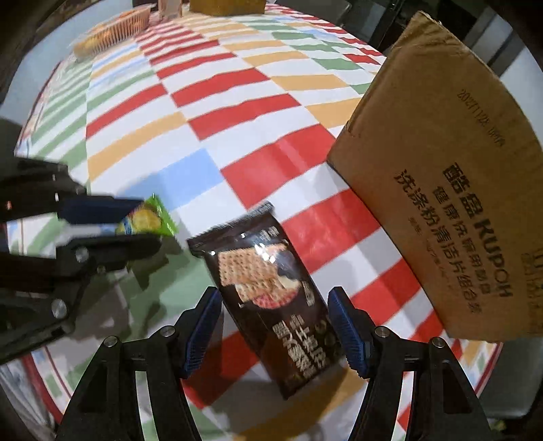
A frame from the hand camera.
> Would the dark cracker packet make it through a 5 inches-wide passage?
Yep
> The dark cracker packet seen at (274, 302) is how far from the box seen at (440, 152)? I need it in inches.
5.1 inches
